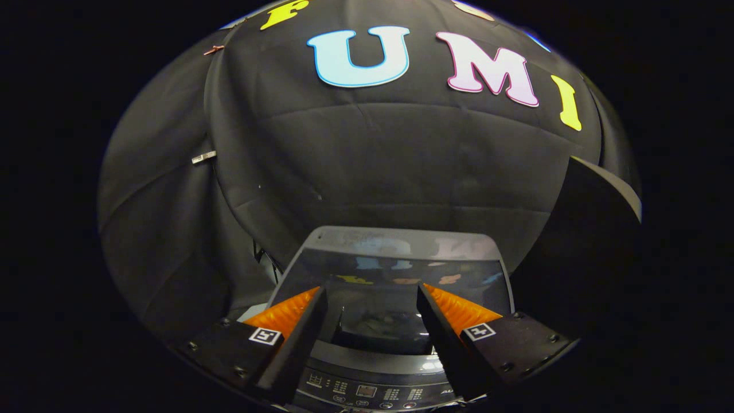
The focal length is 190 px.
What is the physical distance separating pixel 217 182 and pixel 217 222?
193 millimetres

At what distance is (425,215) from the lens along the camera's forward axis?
641 mm

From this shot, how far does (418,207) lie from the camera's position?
62.7cm

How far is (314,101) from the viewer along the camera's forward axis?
451 millimetres

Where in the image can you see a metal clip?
[203,156]

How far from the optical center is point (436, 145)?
503 millimetres

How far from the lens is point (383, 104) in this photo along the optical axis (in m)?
0.447

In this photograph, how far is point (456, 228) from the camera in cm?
65.5

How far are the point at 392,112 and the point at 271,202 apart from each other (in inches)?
23.36

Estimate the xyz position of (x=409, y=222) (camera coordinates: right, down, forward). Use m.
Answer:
(0.134, 0.036, 0.666)

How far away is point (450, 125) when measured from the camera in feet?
1.507

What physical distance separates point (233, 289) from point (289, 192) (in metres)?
0.657

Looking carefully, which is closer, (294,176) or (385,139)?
(385,139)

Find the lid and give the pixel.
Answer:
[395, 258]

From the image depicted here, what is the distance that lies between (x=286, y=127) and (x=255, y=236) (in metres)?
0.560

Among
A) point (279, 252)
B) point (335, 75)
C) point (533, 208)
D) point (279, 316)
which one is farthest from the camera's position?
point (279, 252)

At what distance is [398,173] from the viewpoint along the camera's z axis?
56.9 cm

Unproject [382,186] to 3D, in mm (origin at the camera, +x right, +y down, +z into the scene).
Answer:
(33, -103, 599)

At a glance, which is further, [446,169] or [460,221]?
[460,221]
